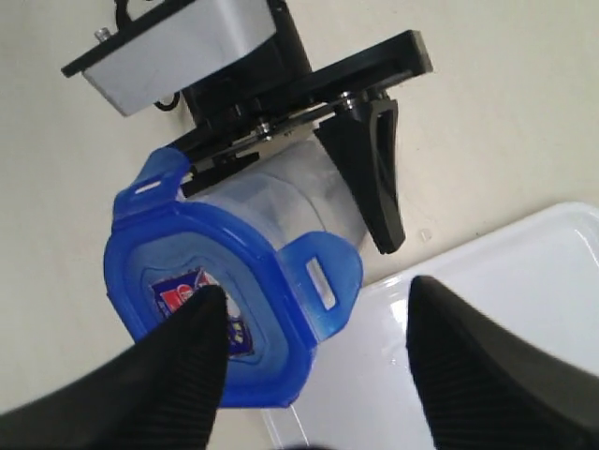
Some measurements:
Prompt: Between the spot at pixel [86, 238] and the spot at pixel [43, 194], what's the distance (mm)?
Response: 48 mm

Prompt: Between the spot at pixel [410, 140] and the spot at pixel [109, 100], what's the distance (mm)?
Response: 207 mm

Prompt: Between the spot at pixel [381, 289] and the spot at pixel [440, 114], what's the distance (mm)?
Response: 129 mm

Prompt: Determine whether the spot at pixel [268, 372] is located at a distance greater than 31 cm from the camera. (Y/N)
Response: N

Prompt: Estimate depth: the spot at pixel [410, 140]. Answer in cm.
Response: 32.7 cm

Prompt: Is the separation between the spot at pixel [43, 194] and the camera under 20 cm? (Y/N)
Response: N

